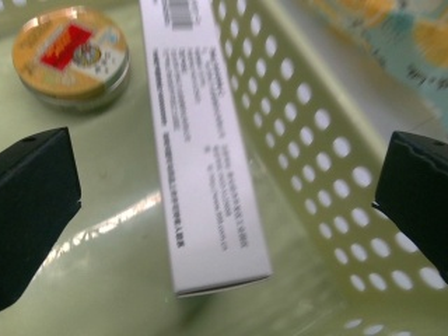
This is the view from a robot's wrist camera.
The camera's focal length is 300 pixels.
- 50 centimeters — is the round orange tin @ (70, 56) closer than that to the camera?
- Yes
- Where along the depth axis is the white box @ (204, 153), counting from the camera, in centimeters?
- The camera is 9.7 centimeters from the white box @ (204, 153).
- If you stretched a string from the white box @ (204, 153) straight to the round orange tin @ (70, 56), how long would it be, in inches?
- Approximately 5.5 inches.
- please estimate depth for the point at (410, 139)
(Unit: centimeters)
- Approximately 8.0 centimeters.
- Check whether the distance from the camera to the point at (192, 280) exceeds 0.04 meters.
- Yes
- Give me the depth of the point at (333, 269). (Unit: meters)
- The depth is 0.172 meters.
